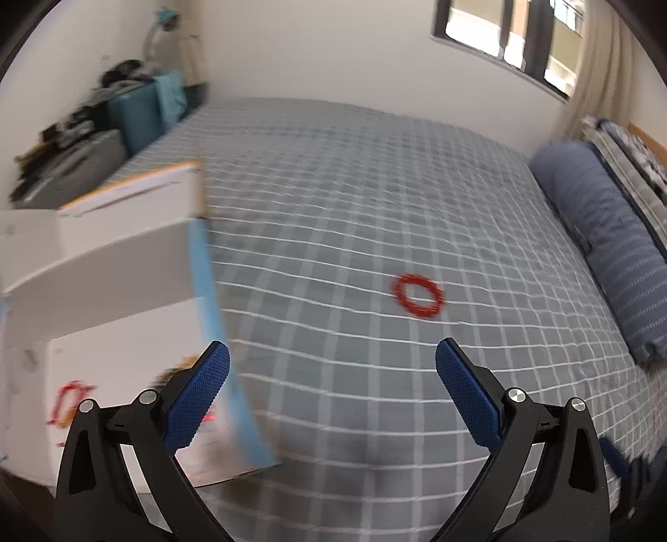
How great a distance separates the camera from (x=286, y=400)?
23.2cm

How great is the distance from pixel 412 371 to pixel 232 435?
0.205 metres

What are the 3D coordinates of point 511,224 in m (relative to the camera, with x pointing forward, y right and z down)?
(0.534, 0.461, -0.127)

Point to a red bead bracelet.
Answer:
(418, 296)

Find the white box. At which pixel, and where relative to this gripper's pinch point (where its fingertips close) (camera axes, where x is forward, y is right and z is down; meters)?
(125, 267), offset (0.085, -0.228, -0.042)

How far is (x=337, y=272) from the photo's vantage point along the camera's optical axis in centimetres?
36.1

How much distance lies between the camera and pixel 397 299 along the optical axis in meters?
0.339

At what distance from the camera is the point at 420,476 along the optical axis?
7.30 inches

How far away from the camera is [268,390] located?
9.36 inches

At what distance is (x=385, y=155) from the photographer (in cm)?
69.0

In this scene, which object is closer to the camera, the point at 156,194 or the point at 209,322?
the point at 209,322

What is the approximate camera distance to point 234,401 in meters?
0.129

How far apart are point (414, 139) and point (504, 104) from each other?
20.45 inches

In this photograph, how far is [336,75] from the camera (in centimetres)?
81.2

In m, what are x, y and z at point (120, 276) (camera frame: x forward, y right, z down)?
(0.218, -0.241, 0.003)

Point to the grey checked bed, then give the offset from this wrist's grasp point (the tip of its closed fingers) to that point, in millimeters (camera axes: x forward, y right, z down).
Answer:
(375, 188), offset (422, 99, -228)

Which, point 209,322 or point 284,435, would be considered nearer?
point 209,322

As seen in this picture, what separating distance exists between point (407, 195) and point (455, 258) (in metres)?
0.205

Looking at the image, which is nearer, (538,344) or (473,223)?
(538,344)

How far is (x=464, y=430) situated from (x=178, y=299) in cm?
37.7
